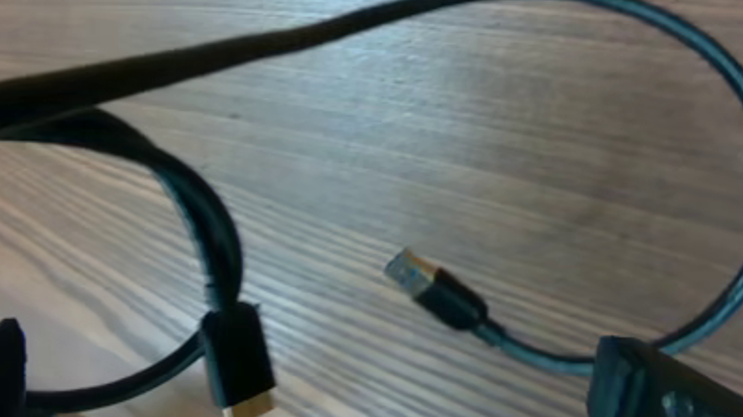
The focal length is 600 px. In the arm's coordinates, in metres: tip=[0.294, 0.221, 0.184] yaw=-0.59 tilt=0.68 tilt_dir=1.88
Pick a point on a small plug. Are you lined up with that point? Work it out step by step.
Small plug: pixel (241, 379)
Going straight down, the gripper lands at: (558, 217)
Offset right in the picture ~ -0.043 m
Offset up in the picture ~ -0.024 m
Picture right, in the arm's axes = (cos(yaw), sin(yaw)) = (cos(-0.59), sin(-0.59)) = (0.831, -0.556)
Picture up, in the arm's axes = (-sin(yaw), cos(yaw)) = (0.556, 0.831)
Move = offset right * picture right + offset up * picture up = -0.043 * (0.831, -0.556) + (-0.024) * (0.556, 0.831) = (-0.049, 0.004) m
Target = tip + move = (0.294, 0.221) + (-0.049, 0.004) = (0.245, 0.225) m
Length of the move = sqrt((-0.049)**2 + 0.004**2) = 0.049 m
Lined up (within 0.02 m)? 0.049 >= 0.02, so no
